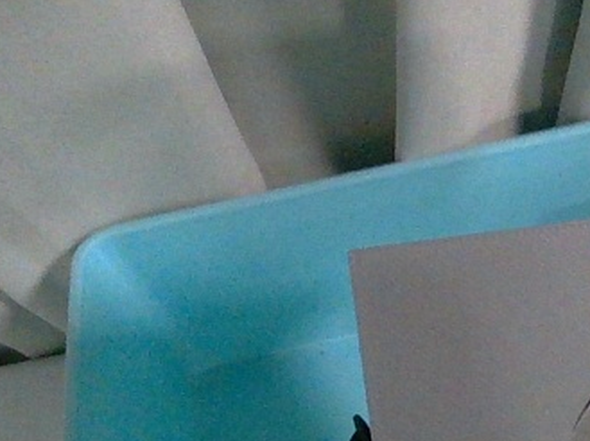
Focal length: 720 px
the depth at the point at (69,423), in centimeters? 22.0 cm
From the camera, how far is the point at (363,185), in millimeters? 256 mm
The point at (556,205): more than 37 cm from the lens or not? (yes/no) no
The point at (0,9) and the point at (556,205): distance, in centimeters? 20.1 cm
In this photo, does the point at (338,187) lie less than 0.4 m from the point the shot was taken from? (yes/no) yes
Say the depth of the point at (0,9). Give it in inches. 7.2 in
